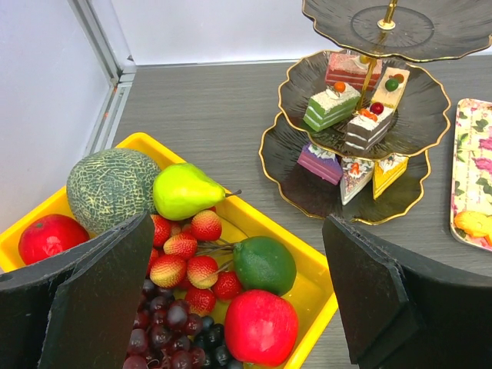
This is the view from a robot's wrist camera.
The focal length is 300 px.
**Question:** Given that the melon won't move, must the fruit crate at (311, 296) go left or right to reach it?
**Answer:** left

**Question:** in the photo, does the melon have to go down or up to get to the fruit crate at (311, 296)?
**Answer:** down

